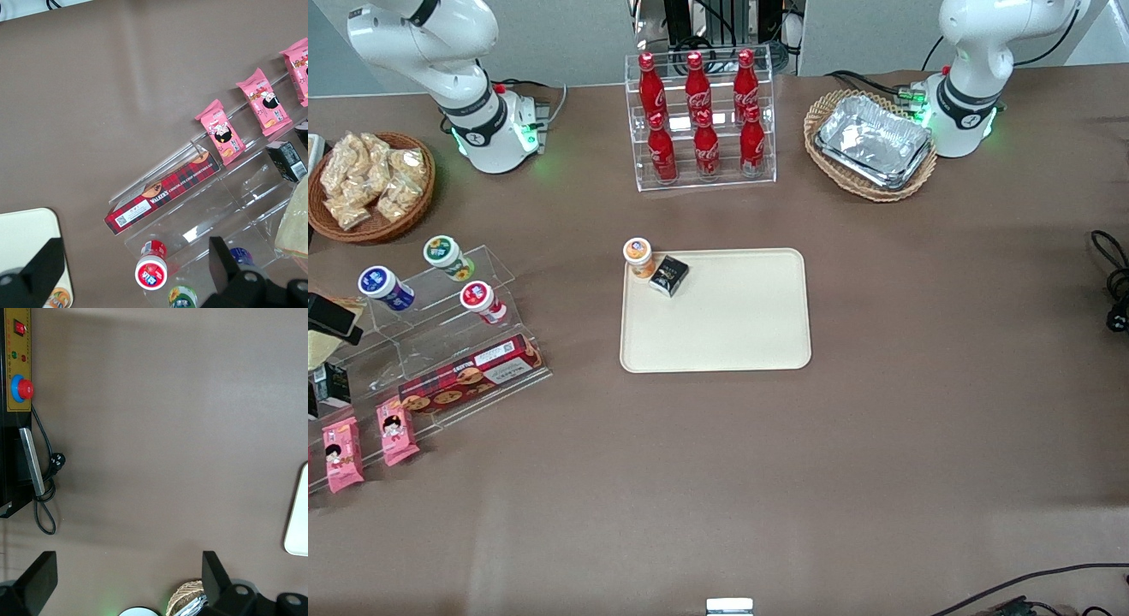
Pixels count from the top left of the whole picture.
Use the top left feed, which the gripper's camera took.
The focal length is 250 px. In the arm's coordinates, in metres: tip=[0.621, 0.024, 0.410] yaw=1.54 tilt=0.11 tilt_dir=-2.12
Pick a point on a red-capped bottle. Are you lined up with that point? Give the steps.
Red-capped bottle: at (152, 272)
Spot straight below the gripper: (168, 164)
Error right in the image ≈ -0.024 m
Error up in the image ≈ -0.165 m
Image right, in the arm's axes = (cos(yaw), sin(yaw)) = (cos(1.54), sin(1.54)) = (0.031, 1.000)
Image up, in the arm's axes = (-sin(yaw), cos(yaw)) = (-1.000, 0.031)
Move = error right · image right + error up · image up = -0.024 · (0.031, 1.000) + (-0.165) · (-1.000, 0.031) = (0.164, -0.029) m
New position = tip + move = (0.621, 0.024) + (0.164, -0.029) = (0.785, -0.005) m
Length of the move = √(0.164² + (-0.029)²) = 0.167 m
Lined up (within 0.02 m)? 0.167 ≥ 0.02, so no
